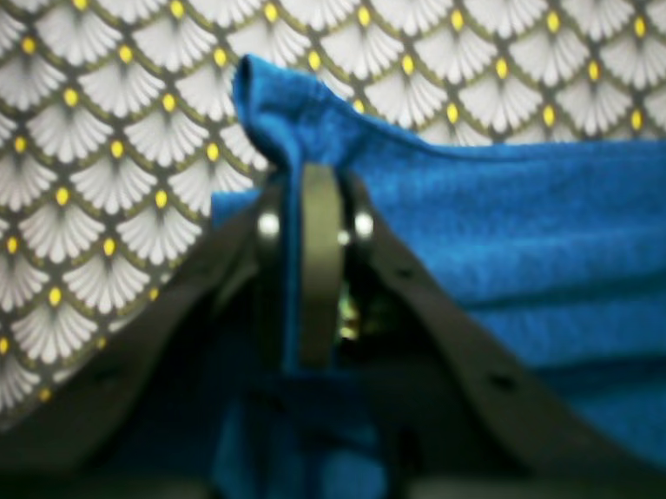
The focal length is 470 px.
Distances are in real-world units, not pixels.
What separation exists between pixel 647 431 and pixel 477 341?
155mm

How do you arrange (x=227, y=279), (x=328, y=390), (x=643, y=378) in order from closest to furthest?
(x=227, y=279) < (x=328, y=390) < (x=643, y=378)

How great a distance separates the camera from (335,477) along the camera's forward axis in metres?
0.17

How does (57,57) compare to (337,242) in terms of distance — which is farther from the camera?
(57,57)

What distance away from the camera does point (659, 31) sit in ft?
0.66

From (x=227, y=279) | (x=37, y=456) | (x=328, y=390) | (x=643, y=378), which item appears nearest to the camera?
(x=37, y=456)

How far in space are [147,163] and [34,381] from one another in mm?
97

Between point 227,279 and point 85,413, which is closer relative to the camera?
point 85,413

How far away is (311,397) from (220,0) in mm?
161

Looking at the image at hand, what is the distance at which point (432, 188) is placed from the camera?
17.1 centimetres

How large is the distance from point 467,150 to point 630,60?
9.2cm

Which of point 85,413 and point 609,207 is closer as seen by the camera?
point 85,413

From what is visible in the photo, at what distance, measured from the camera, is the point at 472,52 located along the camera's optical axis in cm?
19.6

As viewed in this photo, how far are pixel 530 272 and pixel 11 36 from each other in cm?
22.3

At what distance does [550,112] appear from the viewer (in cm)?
19.8

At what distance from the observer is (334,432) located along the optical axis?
0.557 feet

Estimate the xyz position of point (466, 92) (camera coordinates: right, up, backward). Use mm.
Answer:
(55, 65, -196)

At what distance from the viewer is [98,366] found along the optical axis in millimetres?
63

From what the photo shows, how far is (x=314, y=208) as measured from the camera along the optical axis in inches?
3.87

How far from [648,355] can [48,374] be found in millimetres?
228

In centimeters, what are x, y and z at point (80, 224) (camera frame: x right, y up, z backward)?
(-10.2, 1.0, -18.3)

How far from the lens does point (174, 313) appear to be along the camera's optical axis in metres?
0.07

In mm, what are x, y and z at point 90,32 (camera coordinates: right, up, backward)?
(-100, 90, -184)
